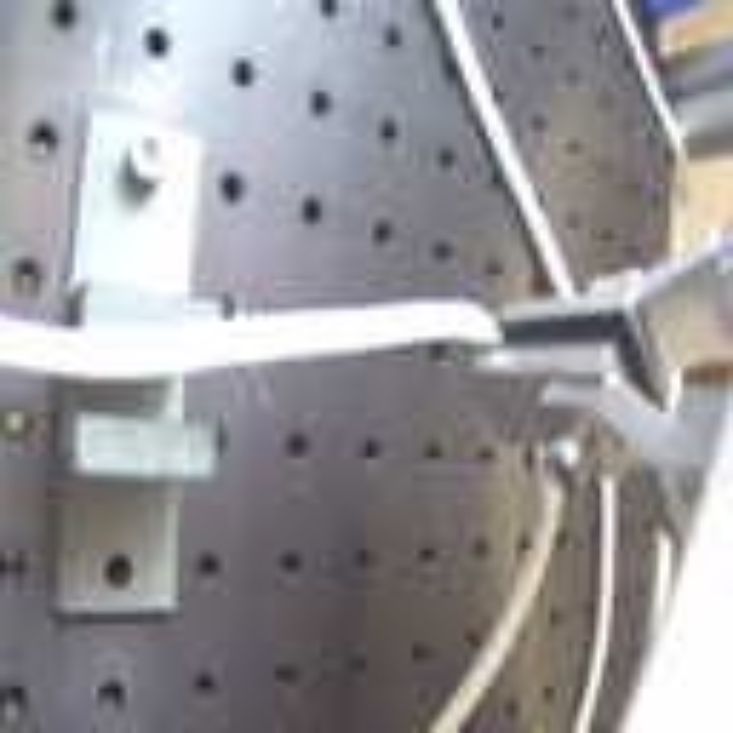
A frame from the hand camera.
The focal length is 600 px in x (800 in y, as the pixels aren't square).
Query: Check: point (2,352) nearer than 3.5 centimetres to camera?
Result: nope
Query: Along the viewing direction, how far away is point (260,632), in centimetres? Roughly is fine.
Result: 15 centimetres from the camera.
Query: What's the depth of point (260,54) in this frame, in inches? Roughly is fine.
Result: About 6 inches from the camera.
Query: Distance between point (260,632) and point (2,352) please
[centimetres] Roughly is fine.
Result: ~10 centimetres
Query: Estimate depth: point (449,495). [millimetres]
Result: I'd estimate 195 millimetres.
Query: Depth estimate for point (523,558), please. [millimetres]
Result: About 217 millimetres.
